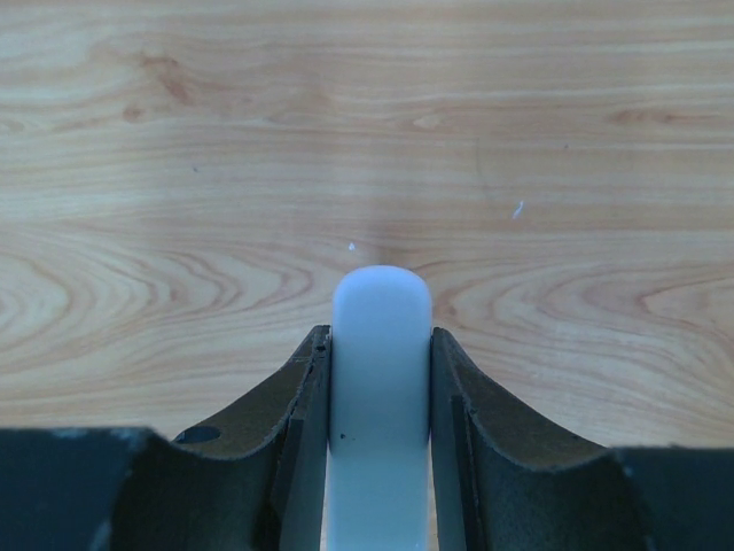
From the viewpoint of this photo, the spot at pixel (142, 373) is 20.5 centimeters away.
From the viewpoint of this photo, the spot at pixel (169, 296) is 20.2 centimeters away.
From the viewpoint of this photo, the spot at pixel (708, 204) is 17.6 centimeters away.
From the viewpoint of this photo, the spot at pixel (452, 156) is 18.7 centimeters away.
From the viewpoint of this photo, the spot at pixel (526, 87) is 18.2 centimeters away.
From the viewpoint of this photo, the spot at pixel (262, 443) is 6.8 centimeters away.
